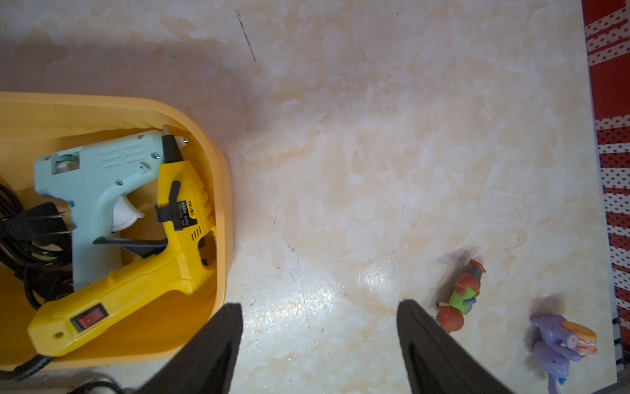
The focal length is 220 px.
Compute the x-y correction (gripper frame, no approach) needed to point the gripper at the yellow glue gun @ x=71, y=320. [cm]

left: 16.1cm and down: 4.5cm

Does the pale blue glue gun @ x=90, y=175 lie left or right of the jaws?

left

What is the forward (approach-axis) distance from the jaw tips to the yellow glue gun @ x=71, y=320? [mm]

30mm

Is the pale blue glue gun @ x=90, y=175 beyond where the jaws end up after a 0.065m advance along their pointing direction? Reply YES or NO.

YES

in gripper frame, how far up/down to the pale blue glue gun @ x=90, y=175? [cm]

up: 2.2cm

